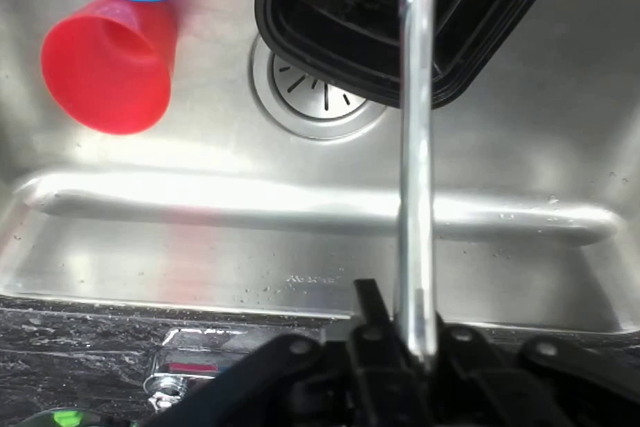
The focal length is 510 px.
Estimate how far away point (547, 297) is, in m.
0.42
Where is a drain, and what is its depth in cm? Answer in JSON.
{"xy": [313, 98], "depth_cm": 41.0}
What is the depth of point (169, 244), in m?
0.44
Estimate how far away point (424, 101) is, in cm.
13.9
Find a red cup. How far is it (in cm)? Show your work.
Location: (112, 77)
Edge pixels: (41, 67), (174, 67)
Apparent size = 174 - 41 = 133 px
Physical size ≈ 7.7 cm
Depth = focal length × physical size / apparent size = 510 × 7.7 / 133 = 29.5 cm
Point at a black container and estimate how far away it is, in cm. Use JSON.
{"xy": [362, 69], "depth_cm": 33.9}
